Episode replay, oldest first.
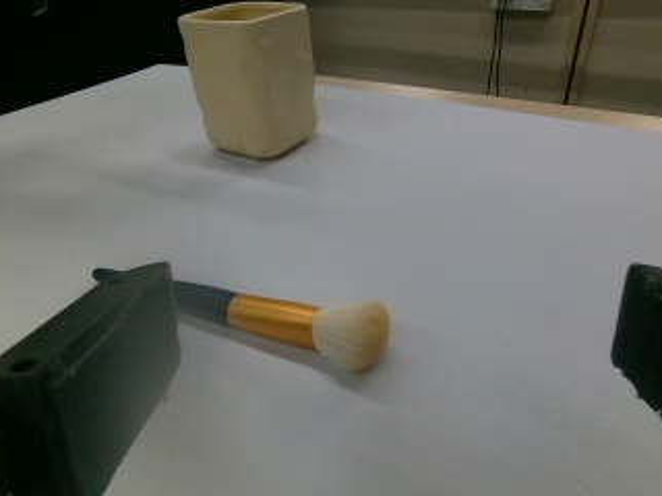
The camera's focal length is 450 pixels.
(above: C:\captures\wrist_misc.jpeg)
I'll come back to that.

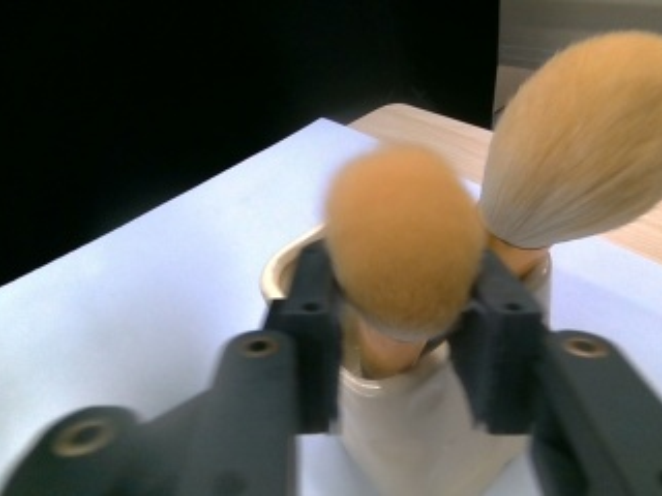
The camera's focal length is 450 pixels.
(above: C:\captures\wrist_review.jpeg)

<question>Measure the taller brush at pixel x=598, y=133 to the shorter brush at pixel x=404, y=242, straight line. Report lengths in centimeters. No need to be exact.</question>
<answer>5</answer>
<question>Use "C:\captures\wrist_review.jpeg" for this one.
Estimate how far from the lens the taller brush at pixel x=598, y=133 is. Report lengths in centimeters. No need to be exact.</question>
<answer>9</answer>
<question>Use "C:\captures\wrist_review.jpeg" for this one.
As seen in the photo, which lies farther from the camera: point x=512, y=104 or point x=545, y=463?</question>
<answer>point x=512, y=104</answer>
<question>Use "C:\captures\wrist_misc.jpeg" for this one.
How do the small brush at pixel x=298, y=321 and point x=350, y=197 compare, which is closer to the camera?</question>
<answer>small brush at pixel x=298, y=321</answer>
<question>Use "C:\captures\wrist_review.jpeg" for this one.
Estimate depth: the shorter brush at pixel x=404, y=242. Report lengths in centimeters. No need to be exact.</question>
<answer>9</answer>
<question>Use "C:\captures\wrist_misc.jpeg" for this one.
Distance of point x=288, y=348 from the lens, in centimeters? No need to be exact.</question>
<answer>21</answer>
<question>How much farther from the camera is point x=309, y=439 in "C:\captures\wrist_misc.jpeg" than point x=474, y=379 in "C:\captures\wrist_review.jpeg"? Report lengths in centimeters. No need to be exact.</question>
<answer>9</answer>
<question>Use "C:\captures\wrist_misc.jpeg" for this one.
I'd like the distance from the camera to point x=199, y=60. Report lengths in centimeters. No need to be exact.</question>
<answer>35</answer>
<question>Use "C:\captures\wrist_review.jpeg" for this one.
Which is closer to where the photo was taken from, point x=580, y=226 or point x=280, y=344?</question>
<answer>point x=280, y=344</answer>
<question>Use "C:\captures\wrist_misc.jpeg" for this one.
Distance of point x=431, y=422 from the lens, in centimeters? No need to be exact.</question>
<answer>17</answer>
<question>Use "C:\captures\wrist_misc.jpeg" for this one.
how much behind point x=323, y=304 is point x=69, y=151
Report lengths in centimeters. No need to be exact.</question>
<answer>20</answer>
